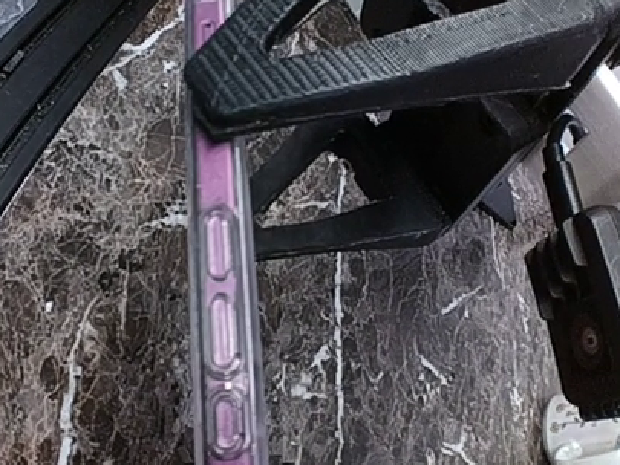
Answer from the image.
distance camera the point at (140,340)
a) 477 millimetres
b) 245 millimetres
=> b)
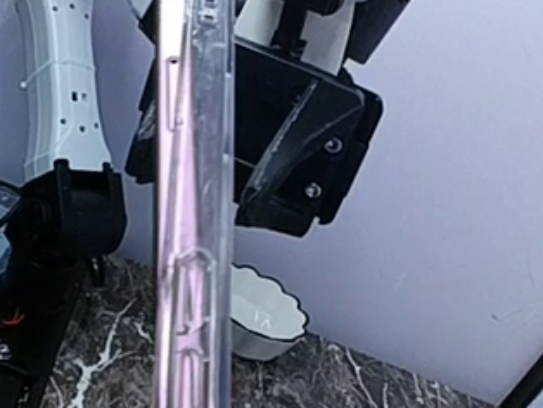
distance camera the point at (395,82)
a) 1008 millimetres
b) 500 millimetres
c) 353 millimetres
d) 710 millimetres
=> d)
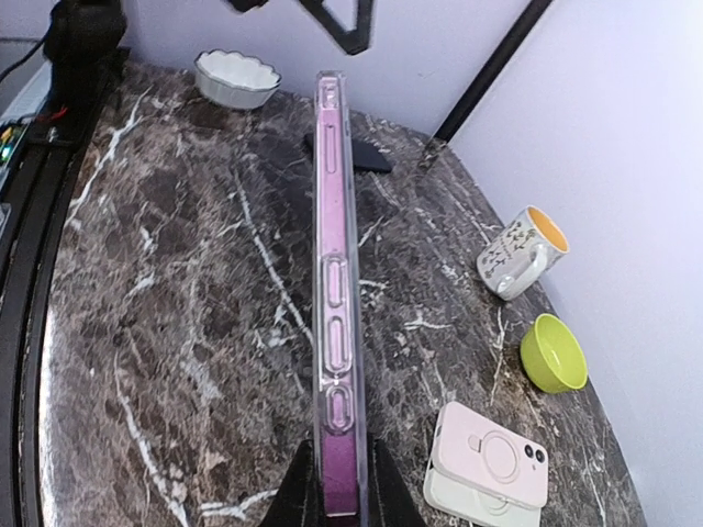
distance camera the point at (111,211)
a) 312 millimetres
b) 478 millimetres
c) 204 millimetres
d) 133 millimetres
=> a)
